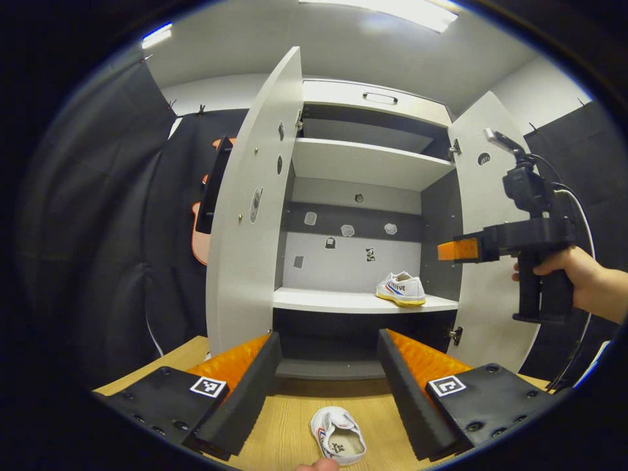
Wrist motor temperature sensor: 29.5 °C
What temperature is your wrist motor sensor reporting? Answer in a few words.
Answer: 29.5 °C
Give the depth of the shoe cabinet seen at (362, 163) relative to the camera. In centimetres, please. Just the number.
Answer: 63.6
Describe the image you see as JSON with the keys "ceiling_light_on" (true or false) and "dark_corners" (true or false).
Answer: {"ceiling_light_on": true, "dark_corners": true}
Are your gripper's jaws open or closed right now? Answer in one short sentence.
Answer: My gripper's jaws are open.
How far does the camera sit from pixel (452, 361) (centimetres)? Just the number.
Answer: 7.7
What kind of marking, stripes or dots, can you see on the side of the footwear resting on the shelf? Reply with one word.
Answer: Stripes
